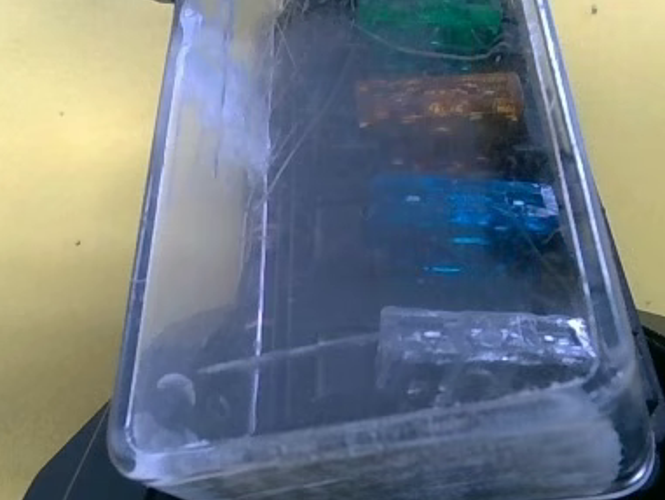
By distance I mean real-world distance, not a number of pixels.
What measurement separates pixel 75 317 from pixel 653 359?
0.08m

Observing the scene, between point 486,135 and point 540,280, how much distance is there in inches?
0.80

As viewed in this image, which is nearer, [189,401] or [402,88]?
[189,401]

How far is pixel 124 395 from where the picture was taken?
0.212 ft

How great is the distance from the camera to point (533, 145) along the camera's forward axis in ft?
0.25

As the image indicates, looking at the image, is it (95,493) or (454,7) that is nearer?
(95,493)

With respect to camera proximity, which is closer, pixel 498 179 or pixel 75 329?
pixel 498 179

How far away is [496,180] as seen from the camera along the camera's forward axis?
73 mm

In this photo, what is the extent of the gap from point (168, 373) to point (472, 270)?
0.100 ft

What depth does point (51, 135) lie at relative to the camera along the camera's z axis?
0.13 meters

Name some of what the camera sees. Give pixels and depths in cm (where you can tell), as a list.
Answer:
- small fuses (433, 18): 9.2 cm
- clear cover (239, 207)

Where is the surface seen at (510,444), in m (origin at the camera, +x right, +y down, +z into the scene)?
(0.016, 0.017, 0.060)

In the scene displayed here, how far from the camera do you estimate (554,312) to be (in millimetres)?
63

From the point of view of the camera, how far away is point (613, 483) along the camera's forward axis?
70 millimetres

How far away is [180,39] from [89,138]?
0.05 meters

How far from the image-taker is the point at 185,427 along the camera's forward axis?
6.2 cm

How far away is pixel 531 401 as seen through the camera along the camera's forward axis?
0.190 ft

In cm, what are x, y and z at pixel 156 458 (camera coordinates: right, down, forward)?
(-1.6, 1.9, 6.1)
